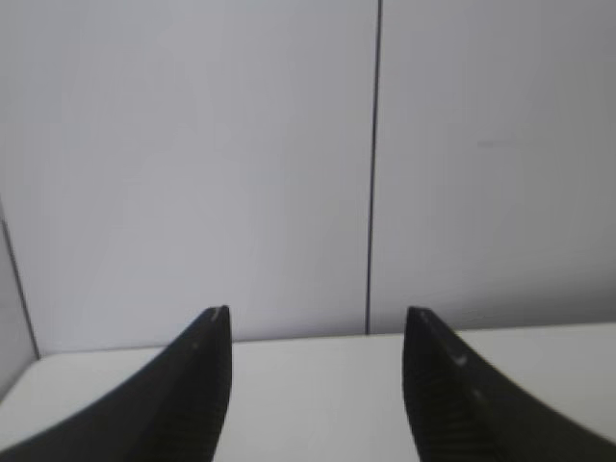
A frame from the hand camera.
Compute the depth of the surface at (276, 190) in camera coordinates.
19.8 in.
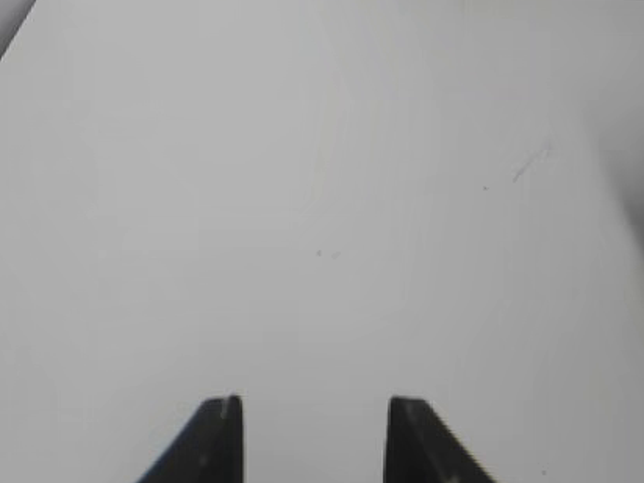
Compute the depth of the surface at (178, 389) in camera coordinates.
15.6 in.
